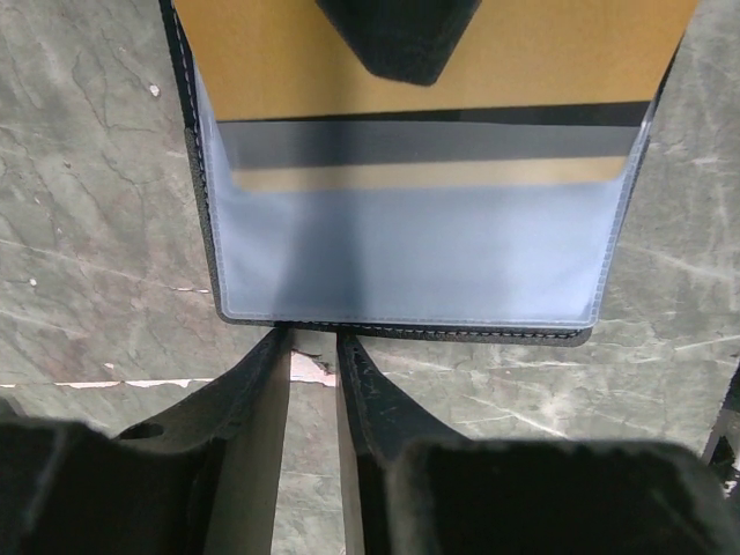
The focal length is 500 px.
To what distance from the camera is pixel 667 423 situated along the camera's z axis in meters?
0.165

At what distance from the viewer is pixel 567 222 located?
11.8cm

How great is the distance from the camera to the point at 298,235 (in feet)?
0.393

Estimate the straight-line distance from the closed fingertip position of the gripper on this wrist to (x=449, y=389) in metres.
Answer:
0.047

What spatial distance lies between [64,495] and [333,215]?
0.298 feet

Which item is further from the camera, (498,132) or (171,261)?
(171,261)

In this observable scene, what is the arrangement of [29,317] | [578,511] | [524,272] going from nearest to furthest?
[578,511], [524,272], [29,317]

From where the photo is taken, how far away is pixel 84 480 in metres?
0.034

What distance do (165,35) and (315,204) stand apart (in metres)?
0.049

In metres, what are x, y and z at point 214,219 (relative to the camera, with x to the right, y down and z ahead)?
(-0.038, -0.014, 0.120)

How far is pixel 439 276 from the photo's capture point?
4.91 inches

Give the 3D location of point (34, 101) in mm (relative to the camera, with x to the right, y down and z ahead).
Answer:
(-81, -43, 114)

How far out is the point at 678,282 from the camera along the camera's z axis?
0.136 m

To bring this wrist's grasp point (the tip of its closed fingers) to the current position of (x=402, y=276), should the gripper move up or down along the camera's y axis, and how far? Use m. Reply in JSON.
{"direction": "up", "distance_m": 0.018}

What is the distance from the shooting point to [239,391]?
0.092 metres

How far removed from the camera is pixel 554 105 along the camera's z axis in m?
0.098

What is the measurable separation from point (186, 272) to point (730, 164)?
13.8cm

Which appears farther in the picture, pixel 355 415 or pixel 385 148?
pixel 385 148

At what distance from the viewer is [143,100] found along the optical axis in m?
0.113

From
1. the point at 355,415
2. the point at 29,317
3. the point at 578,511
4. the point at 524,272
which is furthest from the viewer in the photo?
the point at 29,317

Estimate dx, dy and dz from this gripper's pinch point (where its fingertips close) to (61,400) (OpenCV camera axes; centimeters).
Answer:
(-9.5, 2.7, 2.4)

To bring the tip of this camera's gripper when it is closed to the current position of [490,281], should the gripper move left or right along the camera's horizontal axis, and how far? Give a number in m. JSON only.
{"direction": "right", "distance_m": 0.047}

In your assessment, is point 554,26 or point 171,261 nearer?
point 554,26

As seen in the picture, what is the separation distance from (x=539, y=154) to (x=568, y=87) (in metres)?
0.016

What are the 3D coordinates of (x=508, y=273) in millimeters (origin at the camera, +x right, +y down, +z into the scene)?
(33, -1, 125)

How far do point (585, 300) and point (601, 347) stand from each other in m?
0.025
